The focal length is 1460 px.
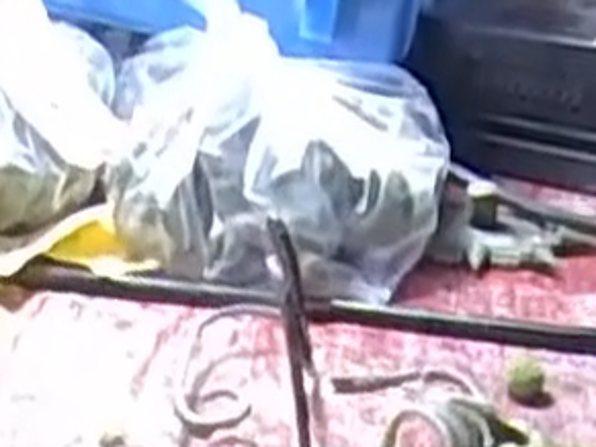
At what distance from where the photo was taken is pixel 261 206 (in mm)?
386

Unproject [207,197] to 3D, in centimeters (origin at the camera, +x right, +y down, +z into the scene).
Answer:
(-2.4, -0.7, 39.3)

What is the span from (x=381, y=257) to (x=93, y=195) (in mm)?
96

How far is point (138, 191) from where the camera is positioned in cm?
40.2

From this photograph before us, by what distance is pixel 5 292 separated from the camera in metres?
0.393

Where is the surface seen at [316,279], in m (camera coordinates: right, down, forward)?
(0.005, 0.015, 0.383)

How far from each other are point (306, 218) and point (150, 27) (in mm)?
105

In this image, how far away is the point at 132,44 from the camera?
1.510 feet

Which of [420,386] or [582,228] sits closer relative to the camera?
[420,386]

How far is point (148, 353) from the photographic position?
0.372m

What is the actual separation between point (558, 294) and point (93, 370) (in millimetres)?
126

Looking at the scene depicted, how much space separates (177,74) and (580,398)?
160mm

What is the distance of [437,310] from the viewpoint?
385 mm

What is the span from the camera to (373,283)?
0.394 metres

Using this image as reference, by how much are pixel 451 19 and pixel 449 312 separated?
0.118 meters

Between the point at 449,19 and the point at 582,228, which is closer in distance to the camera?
the point at 582,228

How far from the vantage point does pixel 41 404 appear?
34.7 cm

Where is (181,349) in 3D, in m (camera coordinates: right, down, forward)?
(-0.030, 0.032, 0.370)

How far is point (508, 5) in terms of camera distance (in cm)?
46.7

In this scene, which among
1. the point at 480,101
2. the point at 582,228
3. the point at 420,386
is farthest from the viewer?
the point at 480,101

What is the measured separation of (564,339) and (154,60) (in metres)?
0.159

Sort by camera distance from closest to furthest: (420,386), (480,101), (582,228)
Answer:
1. (420,386)
2. (582,228)
3. (480,101)
